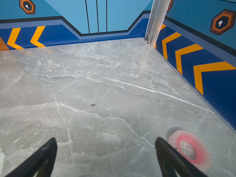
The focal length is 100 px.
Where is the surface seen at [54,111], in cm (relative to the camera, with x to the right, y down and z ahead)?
(-12.7, 4.4, 18.5)

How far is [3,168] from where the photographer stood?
0.12m

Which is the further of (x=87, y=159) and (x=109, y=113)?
(x=109, y=113)

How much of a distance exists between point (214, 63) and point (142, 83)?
17.7cm

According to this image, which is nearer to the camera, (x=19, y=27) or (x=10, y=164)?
(x=10, y=164)

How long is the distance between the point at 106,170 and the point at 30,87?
0.777ft

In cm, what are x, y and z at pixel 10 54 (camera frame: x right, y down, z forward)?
(-37.1, -10.8, 30.0)

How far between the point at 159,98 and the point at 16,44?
1.772 ft

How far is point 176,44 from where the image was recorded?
360mm

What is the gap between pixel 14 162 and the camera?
130mm

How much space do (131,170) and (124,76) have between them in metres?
0.19

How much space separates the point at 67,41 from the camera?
396 mm

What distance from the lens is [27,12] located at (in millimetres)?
305

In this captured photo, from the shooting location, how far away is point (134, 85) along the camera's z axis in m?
0.24

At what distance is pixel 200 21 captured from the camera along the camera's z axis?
282 mm

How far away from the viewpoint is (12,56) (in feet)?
0.96

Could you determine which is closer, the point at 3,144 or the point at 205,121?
the point at 3,144
